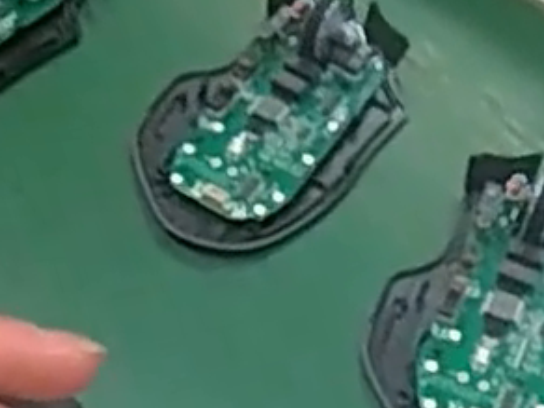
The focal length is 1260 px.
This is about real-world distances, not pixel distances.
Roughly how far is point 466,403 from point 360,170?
0.321 ft

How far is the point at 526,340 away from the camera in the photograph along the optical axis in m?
0.409

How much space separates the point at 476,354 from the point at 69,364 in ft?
0.559

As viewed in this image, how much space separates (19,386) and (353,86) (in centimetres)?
22.4

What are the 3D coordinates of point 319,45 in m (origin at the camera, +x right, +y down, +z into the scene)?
(0.017, -0.058, 0.462)

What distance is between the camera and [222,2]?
0.484 meters

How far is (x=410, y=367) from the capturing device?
0.405 meters

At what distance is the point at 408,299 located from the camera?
0.420 meters

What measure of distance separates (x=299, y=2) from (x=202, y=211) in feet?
0.283

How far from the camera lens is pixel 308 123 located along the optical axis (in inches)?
17.77

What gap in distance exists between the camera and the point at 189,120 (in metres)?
0.453

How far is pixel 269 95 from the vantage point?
1.501 ft

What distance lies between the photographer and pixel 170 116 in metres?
0.457

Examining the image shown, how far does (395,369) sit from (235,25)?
5.89 inches

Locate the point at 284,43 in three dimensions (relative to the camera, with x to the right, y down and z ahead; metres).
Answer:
(0.005, -0.059, 0.465)

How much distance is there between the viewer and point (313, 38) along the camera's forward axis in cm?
46.1

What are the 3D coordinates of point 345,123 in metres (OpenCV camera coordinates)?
(0.027, -0.029, 0.456)
